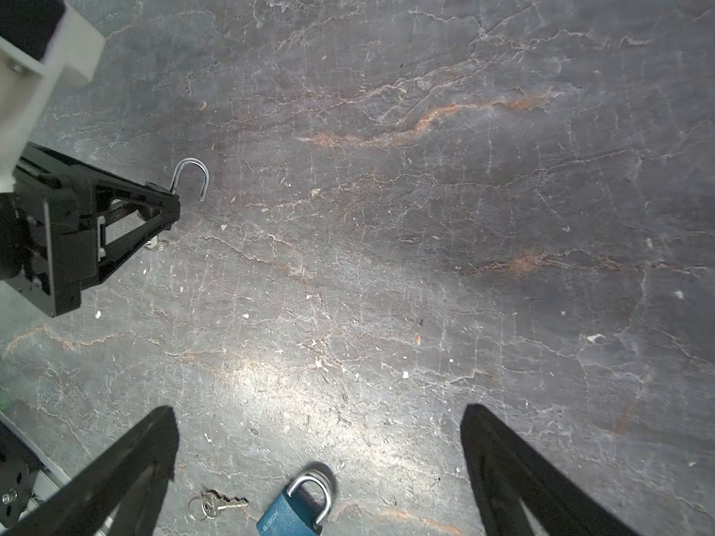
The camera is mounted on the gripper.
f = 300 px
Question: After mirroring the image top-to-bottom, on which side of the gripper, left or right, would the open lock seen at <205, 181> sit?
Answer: left

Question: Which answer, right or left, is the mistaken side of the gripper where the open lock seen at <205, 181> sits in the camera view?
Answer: right

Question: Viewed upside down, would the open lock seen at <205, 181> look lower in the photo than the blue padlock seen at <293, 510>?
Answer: yes

